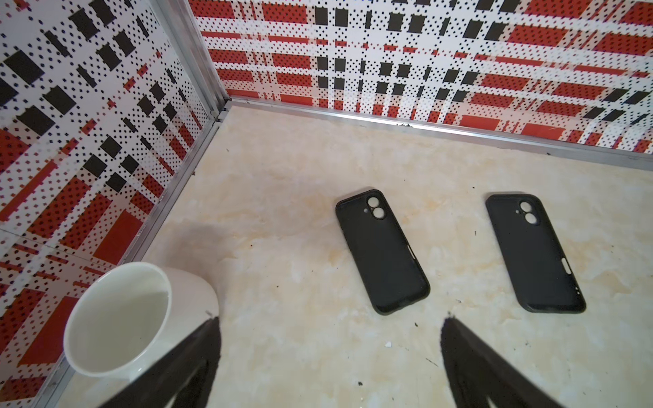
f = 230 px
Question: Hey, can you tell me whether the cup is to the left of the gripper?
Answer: Yes.

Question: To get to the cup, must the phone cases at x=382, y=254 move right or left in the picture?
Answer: Left.

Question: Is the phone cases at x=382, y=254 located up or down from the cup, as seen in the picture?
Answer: Up.

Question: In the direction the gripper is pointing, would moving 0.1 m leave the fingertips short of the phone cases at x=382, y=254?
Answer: Yes.

